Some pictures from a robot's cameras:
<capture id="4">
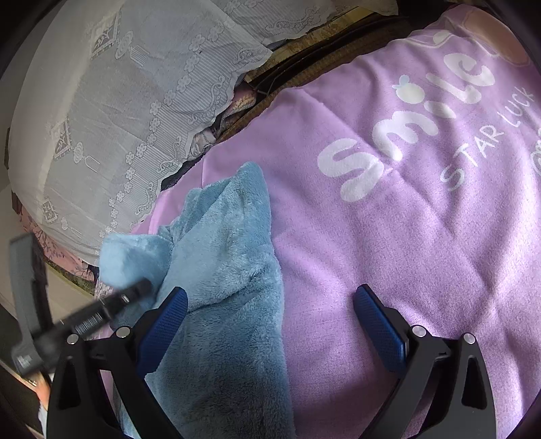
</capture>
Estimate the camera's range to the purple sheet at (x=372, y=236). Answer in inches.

around 4.5 inches

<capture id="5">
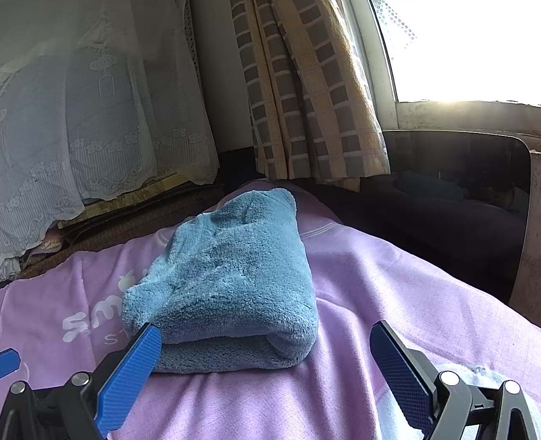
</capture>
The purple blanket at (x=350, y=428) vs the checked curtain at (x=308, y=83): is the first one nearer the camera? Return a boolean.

true

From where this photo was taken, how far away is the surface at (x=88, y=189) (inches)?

around 22.9 inches

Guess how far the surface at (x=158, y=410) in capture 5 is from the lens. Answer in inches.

around 5.7 inches

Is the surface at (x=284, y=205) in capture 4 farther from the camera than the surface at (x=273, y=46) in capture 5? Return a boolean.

false

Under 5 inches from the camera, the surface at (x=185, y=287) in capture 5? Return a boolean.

false

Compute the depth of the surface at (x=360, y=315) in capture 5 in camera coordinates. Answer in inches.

around 7.9 inches

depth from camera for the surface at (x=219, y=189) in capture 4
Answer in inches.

around 9.7 inches

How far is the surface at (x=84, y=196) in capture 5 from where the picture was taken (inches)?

around 22.7 inches

